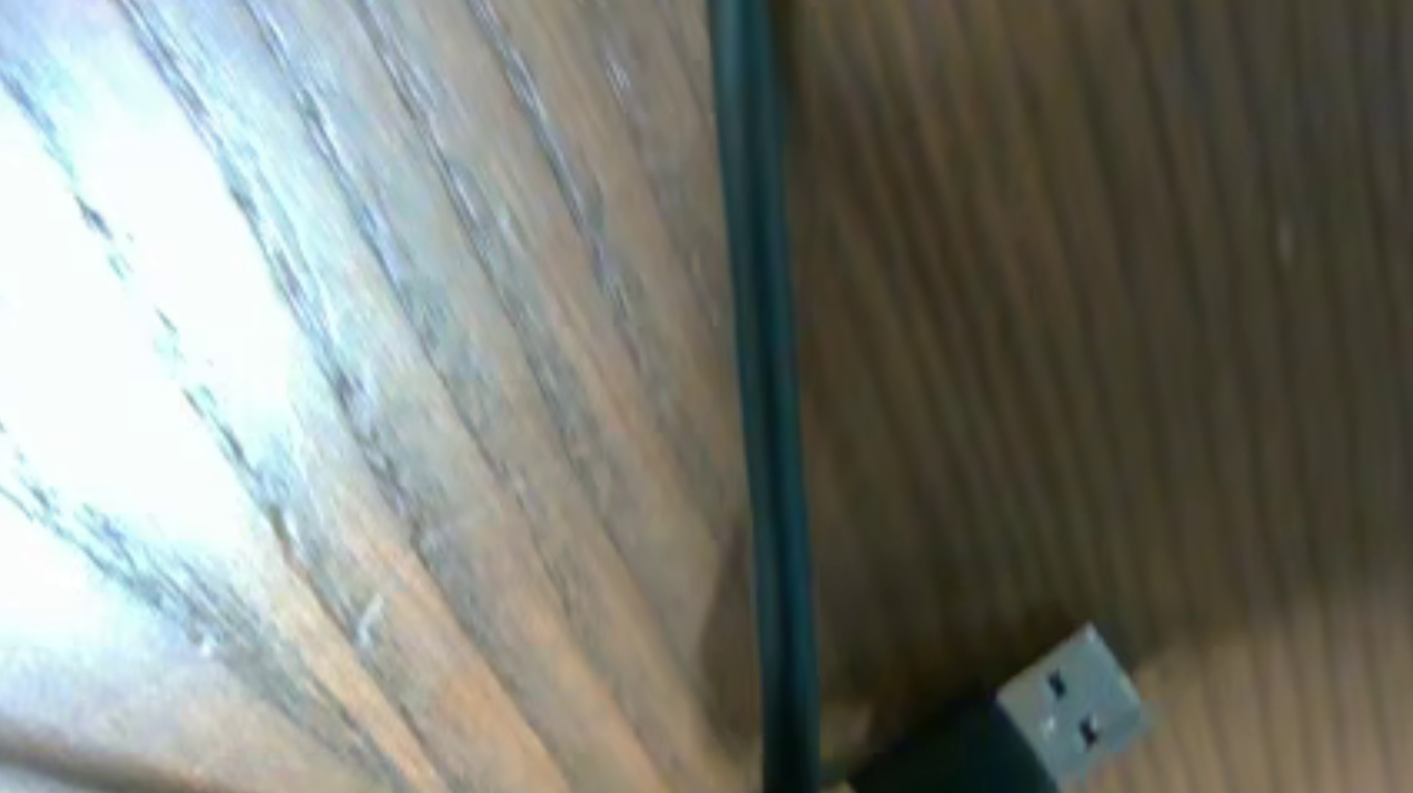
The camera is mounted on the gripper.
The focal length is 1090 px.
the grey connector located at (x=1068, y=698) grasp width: 1.3 centimetres.
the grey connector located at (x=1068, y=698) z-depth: 11.5 centimetres.
